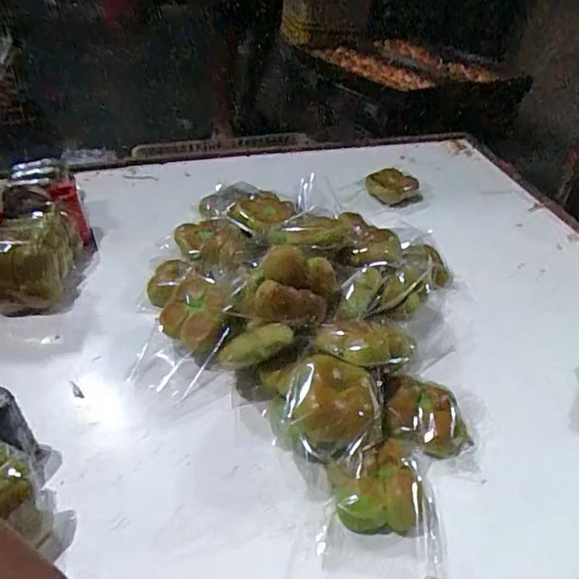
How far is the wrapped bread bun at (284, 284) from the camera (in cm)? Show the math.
Endpoints: (245, 287), (338, 287)
Actual size ~ 12.5 cm
Apparent size = 338 - 245 = 93 px
Focal length ~ 520 px
Distance from the camera = focal length * actual size / apparent size = 520 * 12.5 / 93 = 69.9 cm
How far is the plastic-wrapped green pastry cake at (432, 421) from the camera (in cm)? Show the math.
Endpoints: (383, 424), (466, 425)
Actual size ~ 10.5 cm
Apparent size = sqrt((466 - 383)**2 + (425 - 424)**2) = 83 px
Distance from the camera = focal length * actual size / apparent size = 520 * 10.5 / 83 = 65.8 cm
